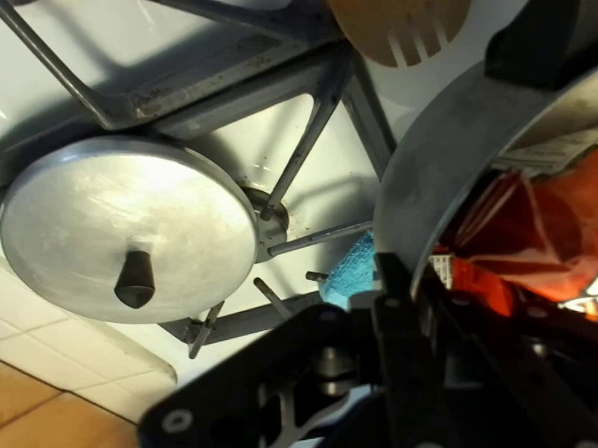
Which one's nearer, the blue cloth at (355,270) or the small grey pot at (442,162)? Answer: The small grey pot.
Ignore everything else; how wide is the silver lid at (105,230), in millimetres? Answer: 146 mm.
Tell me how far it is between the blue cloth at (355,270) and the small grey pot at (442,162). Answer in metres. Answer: 0.175 m.
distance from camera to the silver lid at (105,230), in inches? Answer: 10.5 in.
